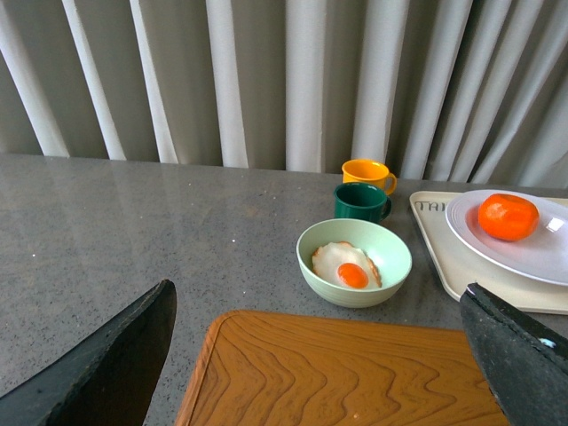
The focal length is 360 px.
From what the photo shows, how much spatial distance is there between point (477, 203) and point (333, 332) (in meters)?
0.360

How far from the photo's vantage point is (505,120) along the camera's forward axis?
614 millimetres

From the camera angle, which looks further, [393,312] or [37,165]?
[37,165]

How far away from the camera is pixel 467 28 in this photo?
540 millimetres

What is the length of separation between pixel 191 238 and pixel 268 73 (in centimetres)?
32.8

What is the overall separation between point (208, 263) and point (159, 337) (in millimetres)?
384

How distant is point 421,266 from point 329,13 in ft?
1.293

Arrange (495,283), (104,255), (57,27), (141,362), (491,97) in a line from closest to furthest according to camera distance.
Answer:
1. (141,362)
2. (495,283)
3. (104,255)
4. (491,97)
5. (57,27)

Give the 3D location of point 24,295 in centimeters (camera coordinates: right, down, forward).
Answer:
(-30.6, 9.0, 41.4)

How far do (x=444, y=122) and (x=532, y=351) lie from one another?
642 mm

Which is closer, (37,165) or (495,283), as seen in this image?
(495,283)

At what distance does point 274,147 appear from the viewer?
0.717 meters

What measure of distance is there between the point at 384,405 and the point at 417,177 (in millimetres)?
497

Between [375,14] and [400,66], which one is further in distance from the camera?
[400,66]

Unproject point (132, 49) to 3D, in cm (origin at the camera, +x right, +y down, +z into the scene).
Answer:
(-27.5, -30.9, 64.1)

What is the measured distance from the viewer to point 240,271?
451 mm

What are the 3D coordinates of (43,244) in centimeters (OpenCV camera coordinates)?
(-34.0, 3.7, 49.8)

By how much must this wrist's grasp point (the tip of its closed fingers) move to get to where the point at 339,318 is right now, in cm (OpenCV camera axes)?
(5.2, 8.6, 28.1)

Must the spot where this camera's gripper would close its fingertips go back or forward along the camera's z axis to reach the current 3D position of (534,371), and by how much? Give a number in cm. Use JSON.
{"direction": "back", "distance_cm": 2.9}

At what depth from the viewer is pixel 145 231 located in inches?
20.73

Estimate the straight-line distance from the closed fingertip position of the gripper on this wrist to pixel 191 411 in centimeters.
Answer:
24.7

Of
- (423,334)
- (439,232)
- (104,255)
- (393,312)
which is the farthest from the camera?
(439,232)

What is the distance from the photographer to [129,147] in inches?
28.47

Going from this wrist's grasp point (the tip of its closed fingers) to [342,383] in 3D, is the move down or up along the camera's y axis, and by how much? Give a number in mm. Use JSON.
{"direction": "down", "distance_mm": 124}

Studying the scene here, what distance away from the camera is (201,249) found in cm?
48.9

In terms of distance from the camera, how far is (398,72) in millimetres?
575

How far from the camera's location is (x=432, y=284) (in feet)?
1.425
